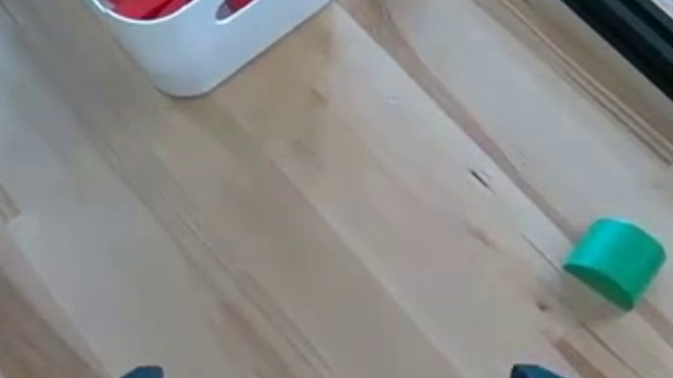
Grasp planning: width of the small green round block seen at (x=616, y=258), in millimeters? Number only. 36
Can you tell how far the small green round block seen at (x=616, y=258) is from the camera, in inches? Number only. 12.4
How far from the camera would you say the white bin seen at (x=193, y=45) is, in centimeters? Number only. 32.1
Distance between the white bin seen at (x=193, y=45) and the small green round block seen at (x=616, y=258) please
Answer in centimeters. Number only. 22.7
